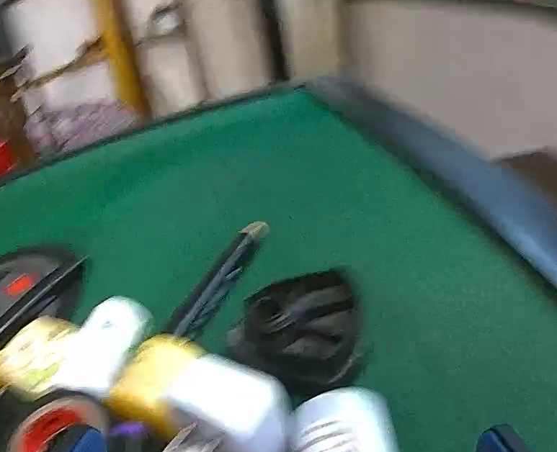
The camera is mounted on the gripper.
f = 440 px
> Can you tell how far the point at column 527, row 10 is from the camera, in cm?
Looks like 90.1 cm.
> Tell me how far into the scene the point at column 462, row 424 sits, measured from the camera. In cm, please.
Its depth is about 15.9 cm.
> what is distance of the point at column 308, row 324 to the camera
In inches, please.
Approximately 7.7 in.
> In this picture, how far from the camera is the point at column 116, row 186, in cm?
Roughly 47.0 cm from the viewpoint.
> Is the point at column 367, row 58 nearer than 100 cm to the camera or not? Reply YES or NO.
NO.
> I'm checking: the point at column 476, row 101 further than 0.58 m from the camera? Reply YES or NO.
YES.
